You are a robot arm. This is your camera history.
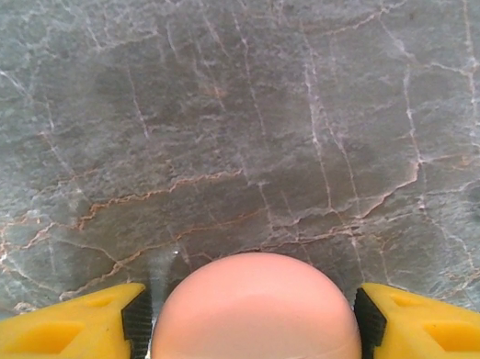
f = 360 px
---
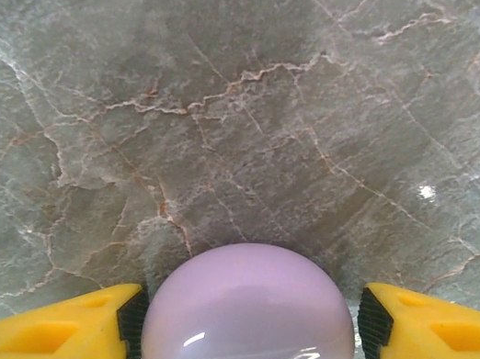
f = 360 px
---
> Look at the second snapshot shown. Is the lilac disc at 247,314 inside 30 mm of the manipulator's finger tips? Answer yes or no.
yes
